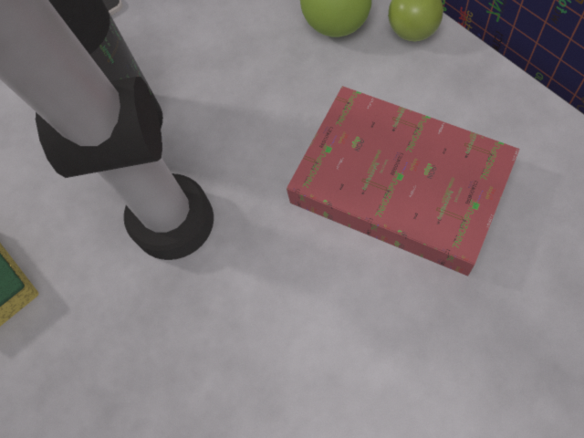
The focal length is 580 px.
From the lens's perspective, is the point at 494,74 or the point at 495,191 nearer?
the point at 495,191

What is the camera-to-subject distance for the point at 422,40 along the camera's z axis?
0.680 meters

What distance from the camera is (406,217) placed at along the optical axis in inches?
21.82

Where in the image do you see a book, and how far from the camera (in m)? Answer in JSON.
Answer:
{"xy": [403, 179], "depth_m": 0.571}

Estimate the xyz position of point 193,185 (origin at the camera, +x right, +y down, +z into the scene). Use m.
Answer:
(-0.099, -0.034, 0.593)

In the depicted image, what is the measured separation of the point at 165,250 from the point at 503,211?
343mm

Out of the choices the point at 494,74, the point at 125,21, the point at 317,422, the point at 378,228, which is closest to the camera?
the point at 317,422

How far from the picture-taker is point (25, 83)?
337mm

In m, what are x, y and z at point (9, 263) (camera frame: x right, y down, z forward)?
(-0.280, 0.044, 0.591)

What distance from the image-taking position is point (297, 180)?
58.3 cm

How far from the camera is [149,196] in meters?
0.509

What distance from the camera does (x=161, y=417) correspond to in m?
0.540

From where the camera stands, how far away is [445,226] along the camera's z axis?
0.546m

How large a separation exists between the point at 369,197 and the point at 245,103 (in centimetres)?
20.0

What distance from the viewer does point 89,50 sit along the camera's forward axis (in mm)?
515

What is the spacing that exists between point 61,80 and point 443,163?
366mm

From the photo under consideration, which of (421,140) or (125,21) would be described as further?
(125,21)

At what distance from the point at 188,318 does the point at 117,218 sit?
14.0 cm
